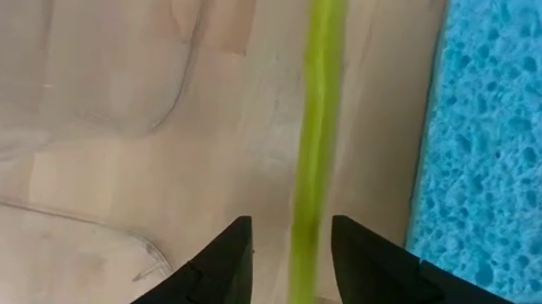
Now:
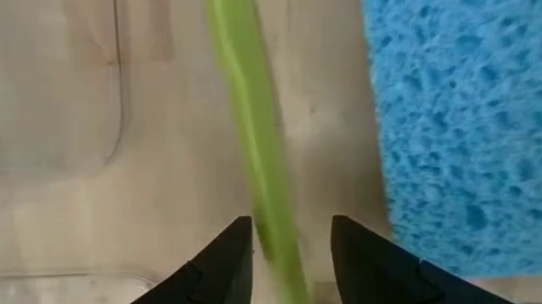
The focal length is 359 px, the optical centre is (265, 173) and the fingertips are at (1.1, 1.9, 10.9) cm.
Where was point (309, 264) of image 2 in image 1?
[319, 267]
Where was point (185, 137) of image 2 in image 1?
[233, 130]
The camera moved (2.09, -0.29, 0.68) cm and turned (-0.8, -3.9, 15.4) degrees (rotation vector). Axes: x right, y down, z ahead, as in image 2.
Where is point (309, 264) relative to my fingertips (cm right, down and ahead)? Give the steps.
Match in image 1: (319, 267)
Lens distortion: small
Corrected for the turn = (319, 267) rotated by (0.8, 3.9, -15.4) degrees = (367, 242)
Shift in x = 367 - 309 = 58 px
Pixels from centre = 367 - 265 = 102 px
Depth = (focal length * move right - pixels from centre * move ahead) / shift = (359 * 2.09 - 102 * 0.68) / 58 = (750.31 - 69.36) / 58 = 680.95 / 58 = 11.7 cm
Right of the camera = (x - centre x) * depth / focal length = (309 - 265) * 11.7 / 359 = 1.4 cm
Down from the camera = (y - centre y) * depth / focal length = (264 - 173) * 11.7 / 359 = 3.0 cm
From the fingertips = (right, down, depth) - fingertips = (1.4, 3.0, 11.7) - (1.1, 1.9, 10.9) = (0.3, 1.1, 0.8) cm
Between the fingers? maybe
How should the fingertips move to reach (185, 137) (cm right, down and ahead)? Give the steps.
Match in image 1: (233, 130)
Lens distortion: small
Corrected for the turn = (233, 130) rotated by (0.8, 3.9, -15.4) degrees = (246, 132)
Shift in x = 246 - 185 = 61 px
Pixels from centre = 246 - 265 = -19 px
Depth = (focal length * move right - pixels from centre * move ahead) / shift = (359 * 2.09 - (-19) * 0.68) / 61 = (750.31 - (-12.92)) / 61 = 763.23 / 61 = 12.5 cm
Right of the camera = (x - centre x) * depth / focal length = (185 - 265) * 12.5 / 359 = -2.8 cm
Down from the camera = (y - centre y) * depth / focal length = (137 - 173) * 12.5 / 359 = -1.3 cm
From the fingertips = (right, down, depth) - fingertips = (-2.8, -1.3, 12.5) - (1.1, 1.9, 10.9) = (-3.9, -3.2, 1.6) cm
Between the fingers? no
